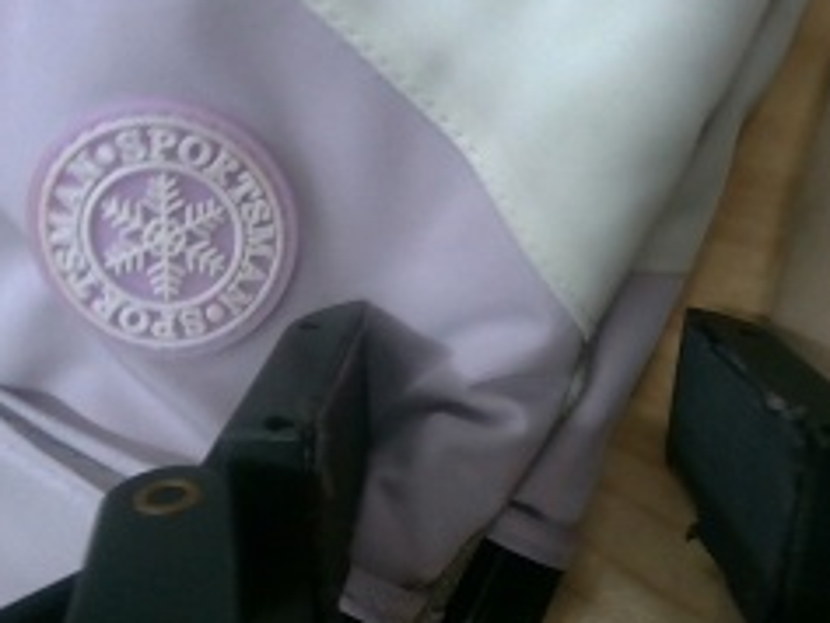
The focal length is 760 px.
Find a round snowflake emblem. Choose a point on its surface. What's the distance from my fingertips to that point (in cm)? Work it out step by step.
Where the fingertips would meet: at (507, 379), depth ≈ 11.2 cm
Round snowflake emblem: at (162, 194), depth ≈ 9.7 cm
Ahead = object depth - fingertip depth = 9.7 - 11.2 = -1.5 cm
Right of the fingertips ≈ -4.5 cm
Down from the fingertips ≈ -2.4 cm
Total distance = sqrt(ahead^2 + right^2 + down^2) = sqrt((-1.5)^2 + (-4.5)^2 + (-2.4)^2) = 5.3 cm
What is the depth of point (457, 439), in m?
0.092
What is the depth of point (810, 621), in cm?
7.1
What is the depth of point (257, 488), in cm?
6.9
